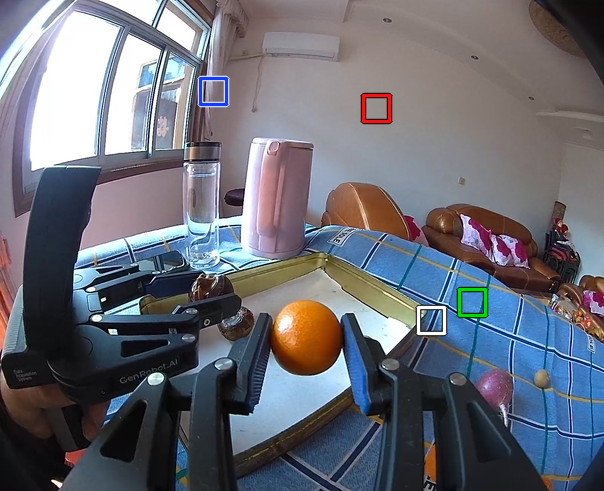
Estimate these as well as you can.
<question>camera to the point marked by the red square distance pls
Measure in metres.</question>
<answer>2.01 metres</answer>
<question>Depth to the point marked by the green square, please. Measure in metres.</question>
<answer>0.31 metres</answer>
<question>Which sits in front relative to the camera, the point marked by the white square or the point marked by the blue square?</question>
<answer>The point marked by the white square</answer>
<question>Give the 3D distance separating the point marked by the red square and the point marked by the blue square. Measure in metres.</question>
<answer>1.68 metres</answer>
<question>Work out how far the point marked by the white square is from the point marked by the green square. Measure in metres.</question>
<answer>0.09 metres</answer>
